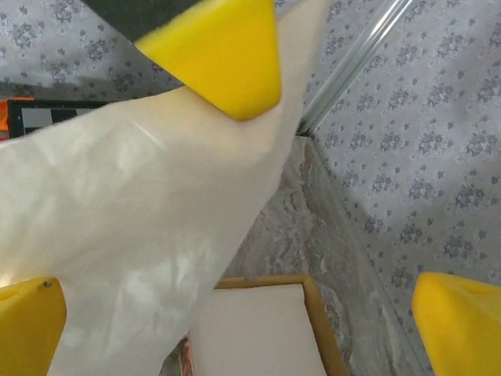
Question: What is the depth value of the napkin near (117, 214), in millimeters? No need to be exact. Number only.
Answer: 97

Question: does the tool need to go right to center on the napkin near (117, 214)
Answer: No

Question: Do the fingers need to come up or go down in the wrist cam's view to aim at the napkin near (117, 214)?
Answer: up

